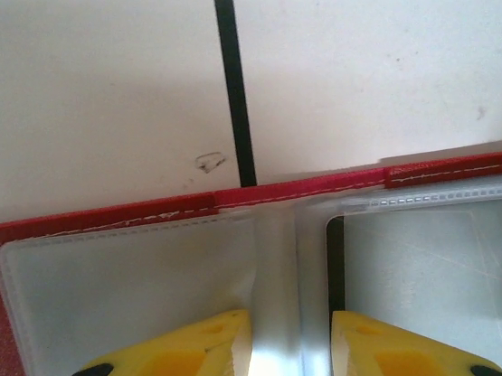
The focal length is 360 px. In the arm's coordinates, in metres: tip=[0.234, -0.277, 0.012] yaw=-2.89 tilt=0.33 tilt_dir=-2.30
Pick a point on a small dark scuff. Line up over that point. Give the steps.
Small dark scuff: at (211, 163)
Spot straight below the gripper: (288, 324)
Offset right in the image ≈ -0.017 m
Offset up in the image ≈ 0.044 m
Image right, in the arm's axes = (cos(yaw), sin(yaw)) = (cos(-2.89), sin(-2.89)) = (-0.969, -0.249)
Image up, in the arm's axes = (-sin(yaw), cos(yaw)) = (0.249, -0.969)
Move = offset right · image right + offset up · image up = -0.017 · (-0.969, -0.249) + 0.044 · (0.249, -0.969) = (0.027, -0.038) m
Goal = tip + move = (0.234, -0.277) + (0.027, -0.038) = (0.261, -0.315) m
Distance to move = √(0.027² + (-0.038)²) = 0.047 m
Lined up already (within 0.02 m)? 0.047 ≥ 0.02, so no
